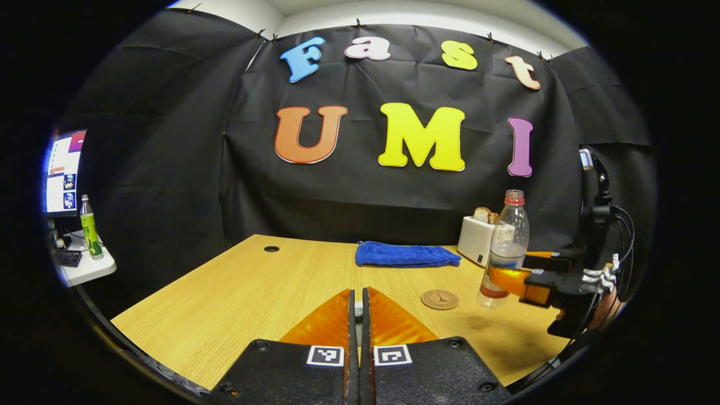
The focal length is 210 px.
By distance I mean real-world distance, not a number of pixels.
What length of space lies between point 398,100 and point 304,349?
0.889m

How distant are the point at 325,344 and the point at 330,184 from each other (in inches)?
27.69

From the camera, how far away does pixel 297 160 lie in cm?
77.0

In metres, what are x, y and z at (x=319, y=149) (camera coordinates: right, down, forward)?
(-0.157, -0.234, 0.771)

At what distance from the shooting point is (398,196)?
2.415 feet

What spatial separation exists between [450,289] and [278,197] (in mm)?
694

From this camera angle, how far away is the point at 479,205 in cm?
71.0

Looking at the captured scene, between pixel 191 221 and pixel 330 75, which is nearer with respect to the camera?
pixel 191 221

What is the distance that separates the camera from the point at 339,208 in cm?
75.4

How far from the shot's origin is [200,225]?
0.649 meters

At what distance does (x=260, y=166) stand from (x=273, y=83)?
1.614ft

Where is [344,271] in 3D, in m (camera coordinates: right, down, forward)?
(-0.040, 0.209, 0.519)

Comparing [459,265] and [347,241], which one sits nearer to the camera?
[459,265]

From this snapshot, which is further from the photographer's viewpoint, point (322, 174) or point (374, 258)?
point (322, 174)

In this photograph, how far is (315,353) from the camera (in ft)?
0.208

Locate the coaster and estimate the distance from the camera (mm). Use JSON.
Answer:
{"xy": [439, 300], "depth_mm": 378}

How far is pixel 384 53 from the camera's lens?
2.458ft

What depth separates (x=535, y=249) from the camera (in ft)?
2.110
